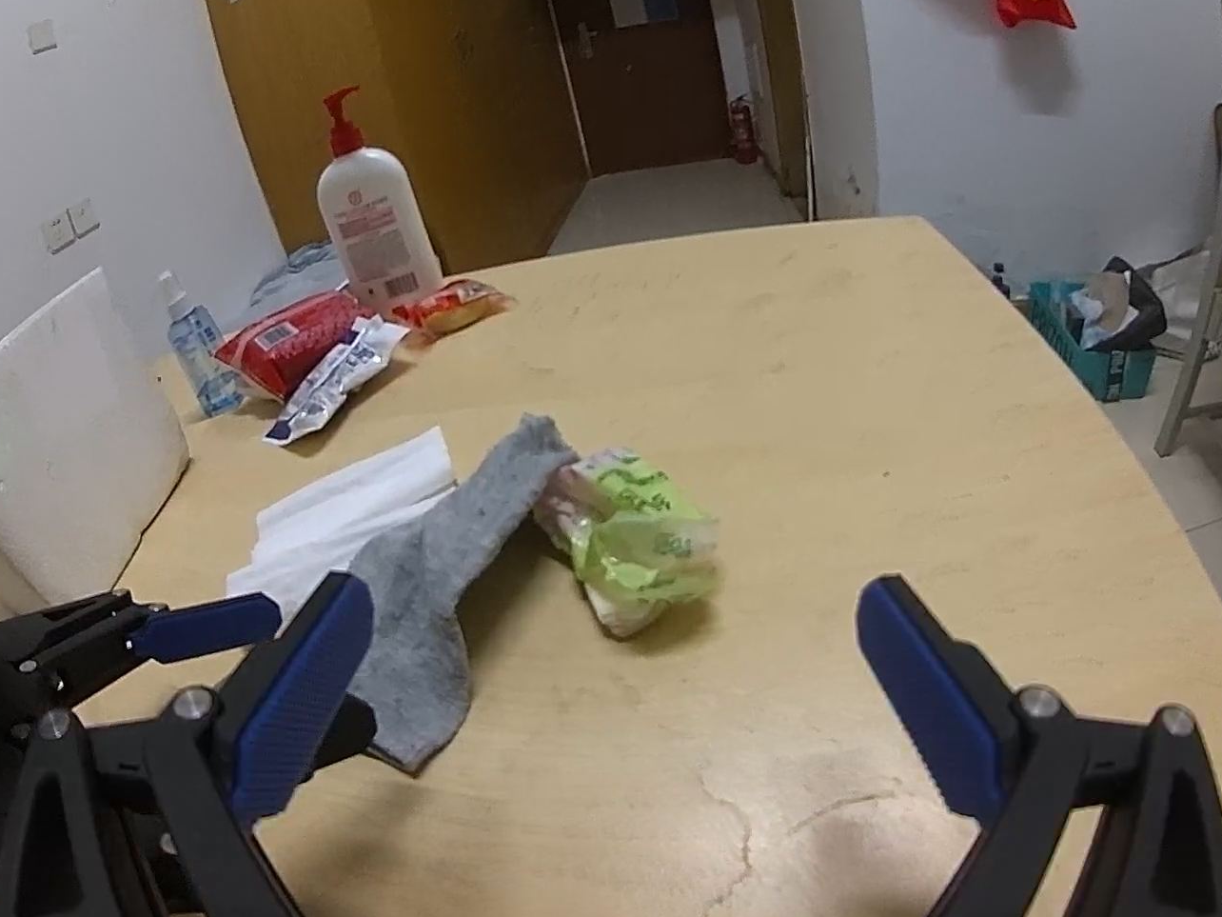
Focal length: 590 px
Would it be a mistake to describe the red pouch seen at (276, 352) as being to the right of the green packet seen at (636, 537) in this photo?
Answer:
yes
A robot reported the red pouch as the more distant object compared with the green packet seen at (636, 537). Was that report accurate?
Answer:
yes
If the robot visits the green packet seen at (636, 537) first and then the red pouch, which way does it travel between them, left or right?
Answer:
left
